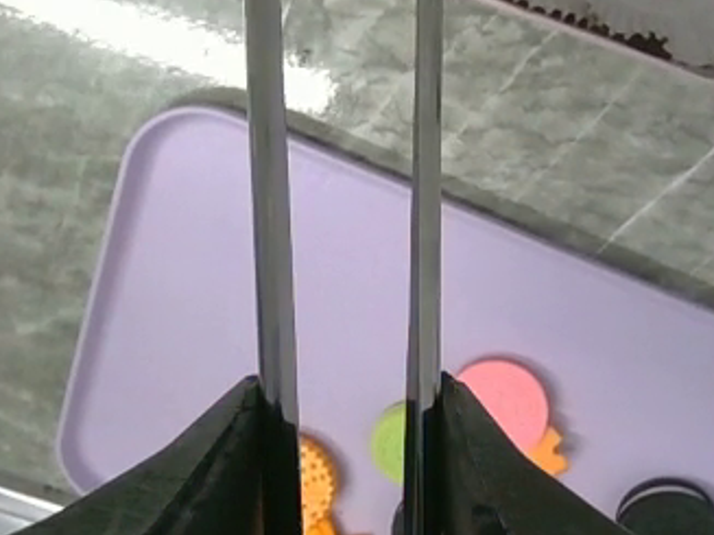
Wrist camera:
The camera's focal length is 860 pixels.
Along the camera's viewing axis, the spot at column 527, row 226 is 34.0 centimeters out.
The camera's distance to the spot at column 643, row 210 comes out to 33.0 centimeters.
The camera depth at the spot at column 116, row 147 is 35.3 centimeters.
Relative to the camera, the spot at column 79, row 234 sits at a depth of 37.4 centimeters.
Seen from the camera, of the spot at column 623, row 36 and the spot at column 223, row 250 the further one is the spot at column 223, row 250.
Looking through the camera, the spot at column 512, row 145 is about 32.7 centimeters away.
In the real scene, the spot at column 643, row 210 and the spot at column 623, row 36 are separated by 8.3 centimeters, point to point.
